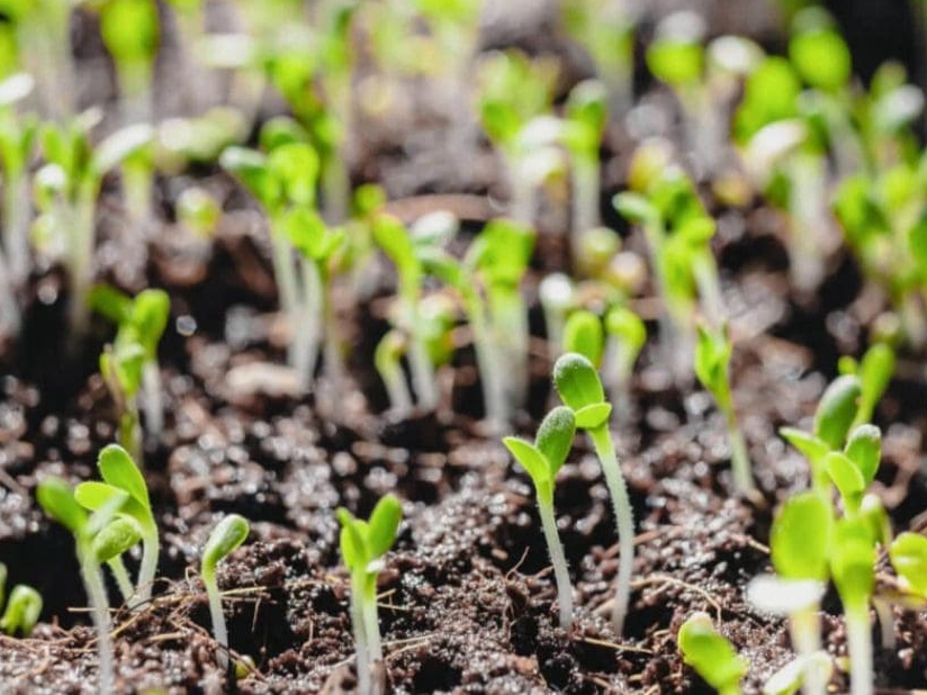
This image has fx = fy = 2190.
[request] Do you think the sprout near 599,427 or the green leaf near 802,538 is bigger in real life?
1. the sprout
2. the green leaf
[reply] 1. the sprout
[request] Before I do anything, I need to know how wide the green leaf near 802,538 is.
[reply] 0.8cm
[request] What's the span of the white stem near 621,521 along its longest direction?
1. 1.5cm
2. 6.3cm
3. 3.1cm
[reply] 3. 3.1cm
[request] How far is the green leaf near 802,538 away from the white stem near 621,521?
1. 0.8cm
2. 1.5cm
3. 2.6cm
4. 4.5cm
[reply] 4. 4.5cm
[request] Could you tell me the width of the white stem near 621,521?
[reply] 0.2cm
